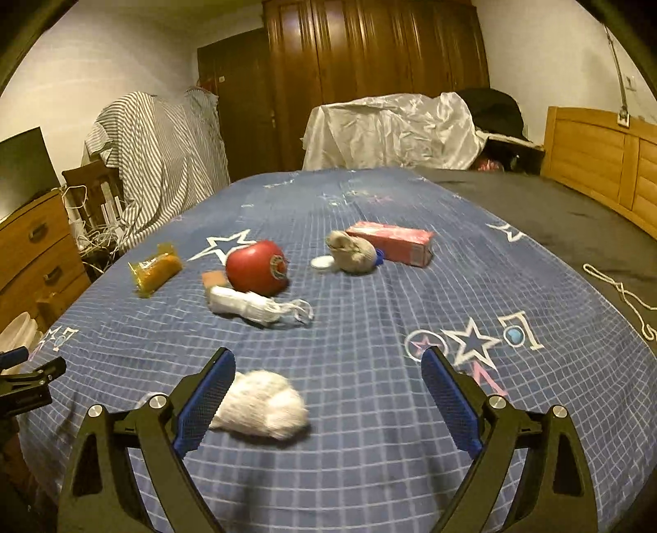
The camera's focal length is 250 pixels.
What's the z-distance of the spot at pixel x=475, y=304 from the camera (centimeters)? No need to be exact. 23 cm, roughly.
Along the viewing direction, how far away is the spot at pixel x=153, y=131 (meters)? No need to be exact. Around 1.07 m.
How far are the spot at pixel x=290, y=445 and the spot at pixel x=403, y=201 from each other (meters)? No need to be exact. Approximately 0.59 m.
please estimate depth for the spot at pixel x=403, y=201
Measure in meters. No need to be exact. Depth: 0.60 m.
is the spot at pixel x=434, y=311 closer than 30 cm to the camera yes
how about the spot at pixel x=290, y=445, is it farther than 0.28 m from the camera no
